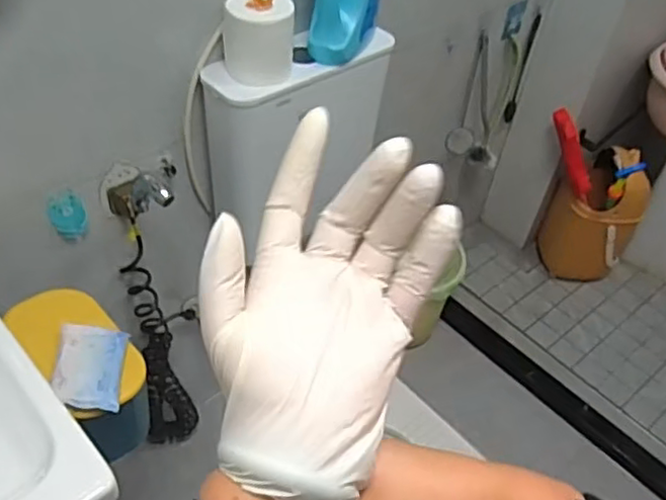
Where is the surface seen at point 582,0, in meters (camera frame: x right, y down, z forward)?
(0.567, -0.564, 1.557)

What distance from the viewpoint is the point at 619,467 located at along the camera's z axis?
1594 mm

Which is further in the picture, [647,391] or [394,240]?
[647,391]

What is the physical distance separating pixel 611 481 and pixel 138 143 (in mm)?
1318

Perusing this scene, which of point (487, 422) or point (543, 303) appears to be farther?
point (543, 303)

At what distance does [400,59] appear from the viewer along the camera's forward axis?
142.6 centimetres

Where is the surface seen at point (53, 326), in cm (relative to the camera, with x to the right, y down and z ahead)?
(-37.0, 10.2, 83.6)

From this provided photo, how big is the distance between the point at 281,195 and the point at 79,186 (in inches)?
29.66

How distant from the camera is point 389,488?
31.0cm

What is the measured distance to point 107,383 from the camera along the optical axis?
780 millimetres

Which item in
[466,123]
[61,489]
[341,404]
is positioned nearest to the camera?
[341,404]

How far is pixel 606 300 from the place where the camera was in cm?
189.7

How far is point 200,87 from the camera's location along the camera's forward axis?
1.020 m

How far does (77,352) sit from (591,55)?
1.356 meters

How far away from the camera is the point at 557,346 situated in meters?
1.793

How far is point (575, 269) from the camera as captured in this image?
192.1cm

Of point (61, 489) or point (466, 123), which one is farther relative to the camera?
point (466, 123)

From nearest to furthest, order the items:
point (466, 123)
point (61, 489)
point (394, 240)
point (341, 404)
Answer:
1. point (341, 404)
2. point (394, 240)
3. point (61, 489)
4. point (466, 123)

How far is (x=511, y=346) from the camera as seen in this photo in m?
1.793

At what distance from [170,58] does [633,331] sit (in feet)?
4.874

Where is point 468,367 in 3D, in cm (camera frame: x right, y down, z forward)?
(35.6, 31.6, 171.2)

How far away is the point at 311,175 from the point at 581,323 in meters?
1.716

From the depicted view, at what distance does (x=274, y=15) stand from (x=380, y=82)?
0.777 ft
